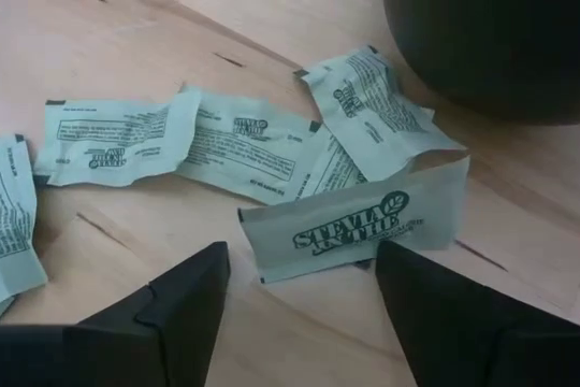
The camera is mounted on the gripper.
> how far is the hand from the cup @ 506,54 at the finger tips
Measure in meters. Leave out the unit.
0.078
